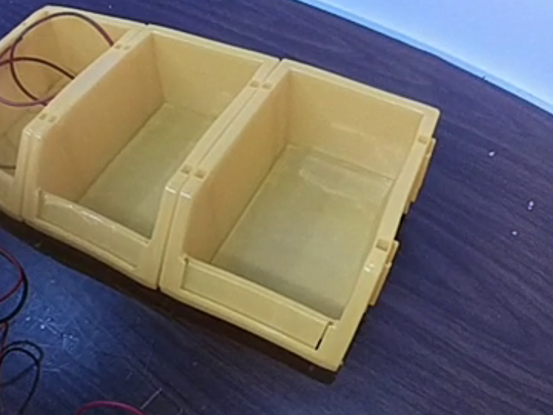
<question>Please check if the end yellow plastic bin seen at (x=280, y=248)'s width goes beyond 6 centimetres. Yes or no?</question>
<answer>yes</answer>
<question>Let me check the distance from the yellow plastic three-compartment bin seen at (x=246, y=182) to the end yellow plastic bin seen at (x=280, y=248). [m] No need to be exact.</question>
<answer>0.05 metres</answer>
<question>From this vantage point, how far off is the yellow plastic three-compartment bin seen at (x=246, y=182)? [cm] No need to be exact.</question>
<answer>36 centimetres</answer>
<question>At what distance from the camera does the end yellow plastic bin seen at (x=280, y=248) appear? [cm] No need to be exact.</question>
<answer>36 centimetres</answer>
